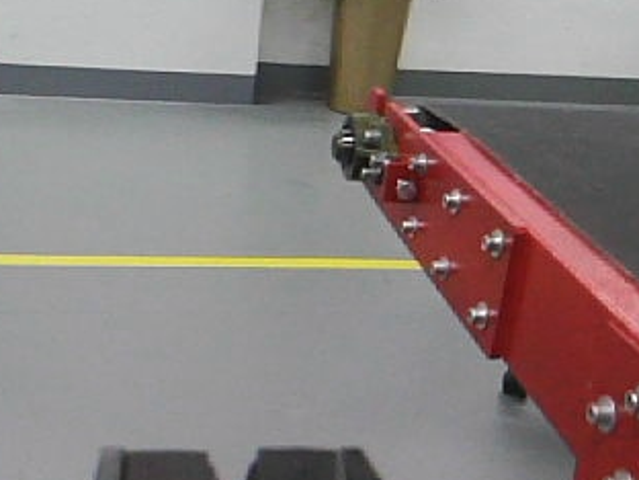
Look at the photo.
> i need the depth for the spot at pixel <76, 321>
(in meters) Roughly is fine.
2.1 metres
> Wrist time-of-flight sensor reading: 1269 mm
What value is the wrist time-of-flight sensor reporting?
The wrist time-of-flight sensor is reporting 1269 mm.
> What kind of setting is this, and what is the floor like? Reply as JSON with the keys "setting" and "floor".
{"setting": "indoor room", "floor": "smooth grey with a yellow line"}
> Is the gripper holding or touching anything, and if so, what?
The gripper does not appear to be holding or touching anything.
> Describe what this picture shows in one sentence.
A red metal frame with silver bolts and a dark top surface extends in from the right over a grey floor with a yellow line, with a white wall and a brown cylindrical object behind it.
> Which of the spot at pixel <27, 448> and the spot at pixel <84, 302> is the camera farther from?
the spot at pixel <84, 302>
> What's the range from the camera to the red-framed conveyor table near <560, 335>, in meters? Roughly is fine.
0.6 metres
